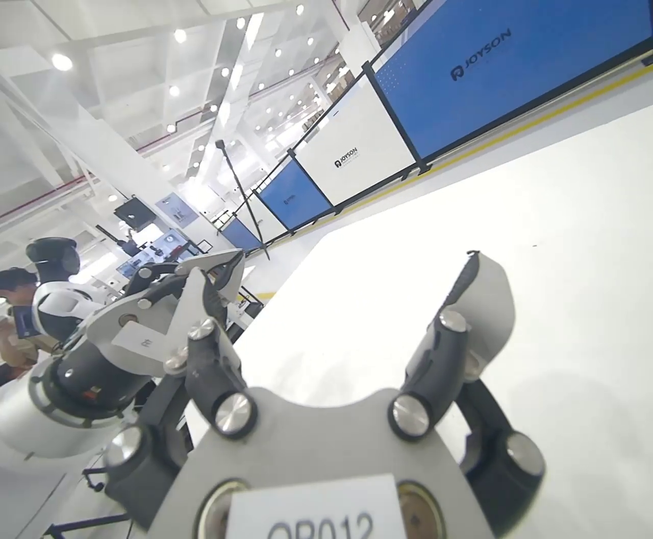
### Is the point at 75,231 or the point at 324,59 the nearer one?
The point at 75,231.

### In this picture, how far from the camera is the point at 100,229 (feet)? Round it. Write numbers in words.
Seventeen feet.

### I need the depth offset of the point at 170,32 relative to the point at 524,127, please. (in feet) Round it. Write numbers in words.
Nine feet.

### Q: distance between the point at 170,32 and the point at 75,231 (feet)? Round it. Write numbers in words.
Sixteen feet.

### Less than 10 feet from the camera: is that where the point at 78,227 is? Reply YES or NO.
NO.

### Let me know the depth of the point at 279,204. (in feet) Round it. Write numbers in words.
Thirteen feet.

